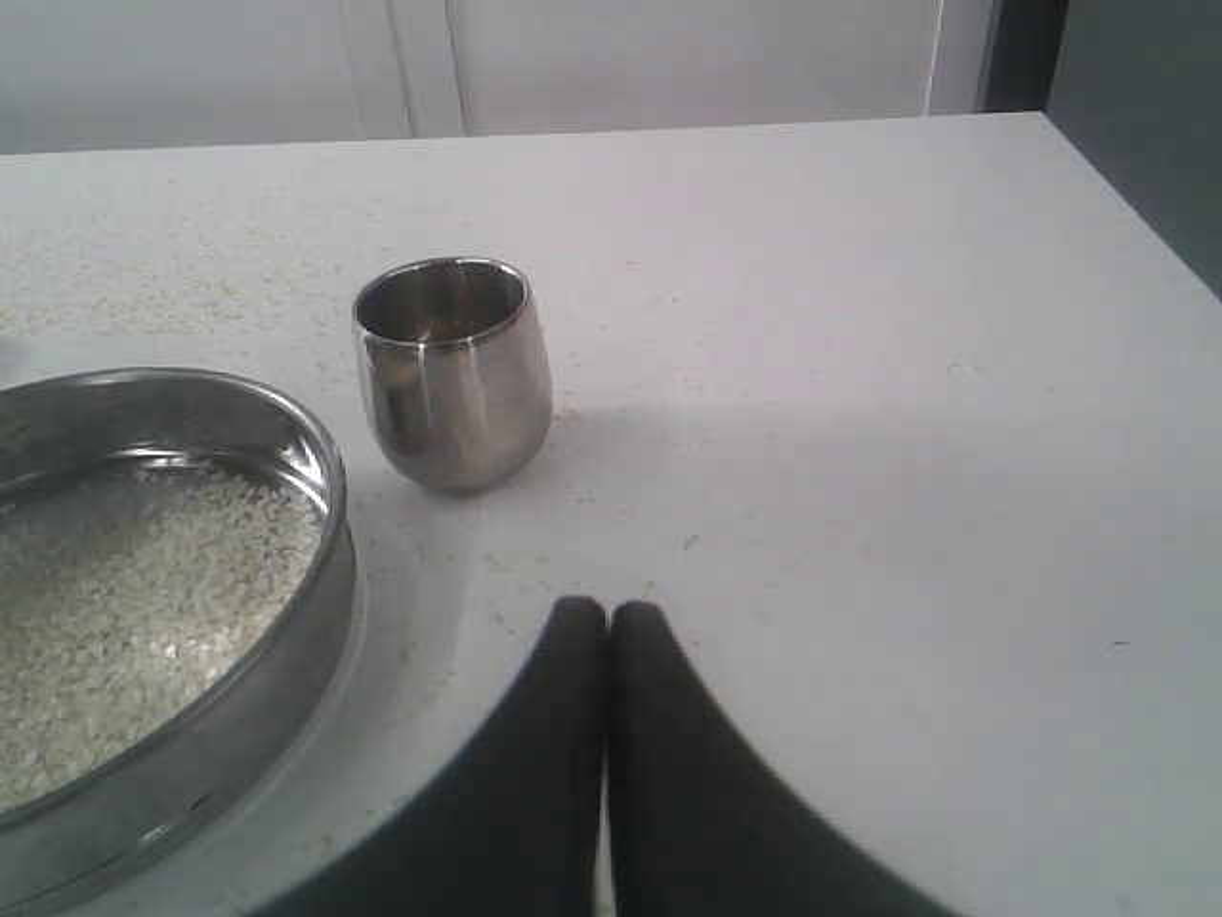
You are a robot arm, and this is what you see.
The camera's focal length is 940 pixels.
Is the breadth of the cup smaller than 10 centimeters? -> Yes
Estimate how far from the lens the sieve is. -> 29.0 centimeters
How far do you reckon the cup at (453, 373) is from the sieve at (306, 631)? -> 10.8 centimeters
